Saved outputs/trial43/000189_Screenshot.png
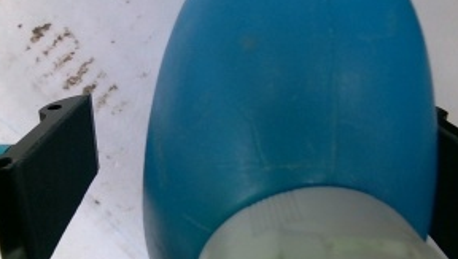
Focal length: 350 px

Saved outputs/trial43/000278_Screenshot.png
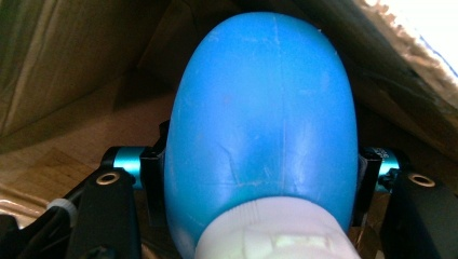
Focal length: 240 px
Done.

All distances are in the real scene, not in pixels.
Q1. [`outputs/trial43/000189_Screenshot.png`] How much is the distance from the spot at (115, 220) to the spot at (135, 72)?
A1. 11.7 centimetres

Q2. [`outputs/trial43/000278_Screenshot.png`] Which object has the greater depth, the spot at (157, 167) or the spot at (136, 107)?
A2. the spot at (136, 107)

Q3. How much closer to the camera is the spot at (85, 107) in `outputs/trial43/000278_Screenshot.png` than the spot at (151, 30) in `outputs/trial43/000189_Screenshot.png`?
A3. 8.9 centimetres

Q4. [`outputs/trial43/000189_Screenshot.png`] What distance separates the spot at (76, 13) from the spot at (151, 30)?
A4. 4.5 centimetres

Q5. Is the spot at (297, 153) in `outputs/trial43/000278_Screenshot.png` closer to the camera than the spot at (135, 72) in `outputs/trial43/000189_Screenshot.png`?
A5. yes

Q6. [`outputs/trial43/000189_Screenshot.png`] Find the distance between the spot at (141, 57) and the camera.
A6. 20.9 centimetres

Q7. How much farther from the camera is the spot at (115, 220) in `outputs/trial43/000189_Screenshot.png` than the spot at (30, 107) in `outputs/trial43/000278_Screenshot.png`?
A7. 18.0 centimetres

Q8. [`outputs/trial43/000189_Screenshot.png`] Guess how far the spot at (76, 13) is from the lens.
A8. 19.4 centimetres

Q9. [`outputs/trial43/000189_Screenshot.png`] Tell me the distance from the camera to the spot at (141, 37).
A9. 20.3 centimetres

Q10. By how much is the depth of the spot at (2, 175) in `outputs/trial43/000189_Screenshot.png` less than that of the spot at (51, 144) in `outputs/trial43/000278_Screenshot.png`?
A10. 2.1 centimetres

